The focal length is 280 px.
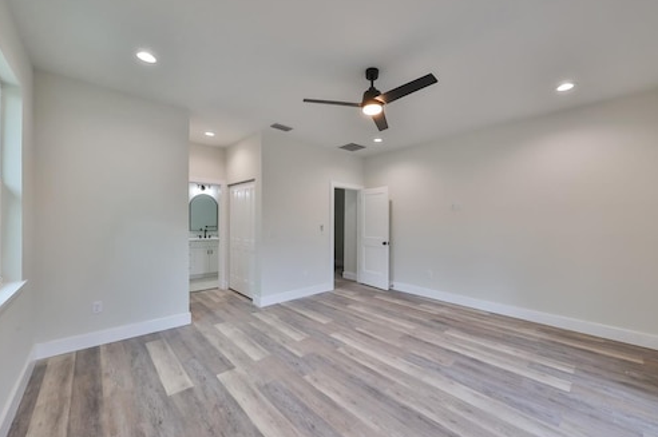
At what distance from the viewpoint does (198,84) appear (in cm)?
302

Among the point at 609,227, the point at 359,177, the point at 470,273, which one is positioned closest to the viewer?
the point at 609,227

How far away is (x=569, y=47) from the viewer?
214 cm

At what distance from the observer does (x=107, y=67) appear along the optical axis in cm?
277

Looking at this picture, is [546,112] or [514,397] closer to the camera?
[514,397]

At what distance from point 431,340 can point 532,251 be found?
1915 mm

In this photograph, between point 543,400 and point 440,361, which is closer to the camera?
point 543,400

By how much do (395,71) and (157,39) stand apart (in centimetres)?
199

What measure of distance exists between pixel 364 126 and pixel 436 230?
84.8 inches

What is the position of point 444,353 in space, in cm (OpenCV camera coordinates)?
(121, 139, 279)

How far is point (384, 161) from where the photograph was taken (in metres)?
5.56

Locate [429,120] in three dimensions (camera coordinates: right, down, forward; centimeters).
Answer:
(143, -135, 380)

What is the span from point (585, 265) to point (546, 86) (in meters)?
2.16

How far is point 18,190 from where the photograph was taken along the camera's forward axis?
8.10 feet

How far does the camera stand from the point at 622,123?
115 inches

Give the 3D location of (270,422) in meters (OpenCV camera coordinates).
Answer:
(-0.38, 1.40, 1.92)

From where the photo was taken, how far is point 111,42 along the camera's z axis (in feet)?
7.82

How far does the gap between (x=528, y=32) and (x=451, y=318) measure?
129 inches

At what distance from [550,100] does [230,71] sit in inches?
138

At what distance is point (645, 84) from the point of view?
8.72 ft

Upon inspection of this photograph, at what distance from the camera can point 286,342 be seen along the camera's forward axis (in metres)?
3.12

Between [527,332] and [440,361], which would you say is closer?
[440,361]

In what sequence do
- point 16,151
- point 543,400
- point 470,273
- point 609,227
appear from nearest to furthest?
point 543,400
point 16,151
point 609,227
point 470,273
